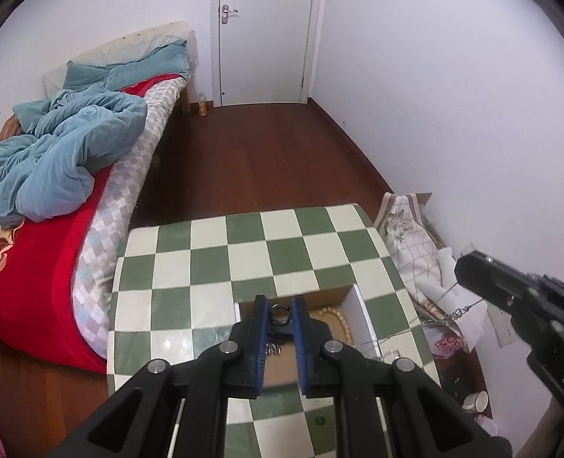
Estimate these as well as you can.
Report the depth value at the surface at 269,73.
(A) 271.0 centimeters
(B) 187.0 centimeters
(B)
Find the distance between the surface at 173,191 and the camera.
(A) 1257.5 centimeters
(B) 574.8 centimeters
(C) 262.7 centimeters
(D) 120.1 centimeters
(D)
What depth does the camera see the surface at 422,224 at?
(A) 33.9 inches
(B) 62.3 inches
(A)
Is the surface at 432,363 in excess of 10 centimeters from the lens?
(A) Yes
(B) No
(A)
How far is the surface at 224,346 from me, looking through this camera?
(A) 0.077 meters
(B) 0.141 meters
(A)
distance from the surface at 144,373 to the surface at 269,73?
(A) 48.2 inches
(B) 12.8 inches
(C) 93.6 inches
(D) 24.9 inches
(C)
